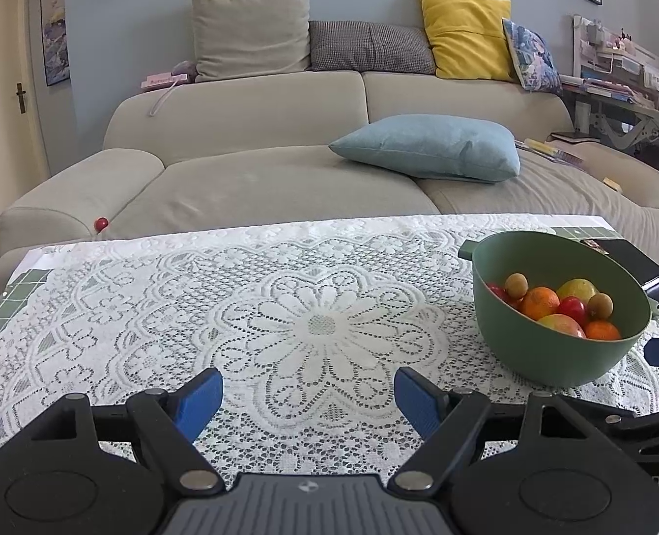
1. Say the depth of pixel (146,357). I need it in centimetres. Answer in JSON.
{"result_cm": 33}
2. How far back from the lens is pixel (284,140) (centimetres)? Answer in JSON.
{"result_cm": 123}
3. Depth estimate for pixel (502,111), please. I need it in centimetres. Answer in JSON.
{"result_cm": 128}
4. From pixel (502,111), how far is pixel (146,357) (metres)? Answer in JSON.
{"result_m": 1.50}
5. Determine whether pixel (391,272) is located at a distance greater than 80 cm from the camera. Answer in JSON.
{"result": false}
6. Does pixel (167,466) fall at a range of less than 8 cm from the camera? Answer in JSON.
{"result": true}
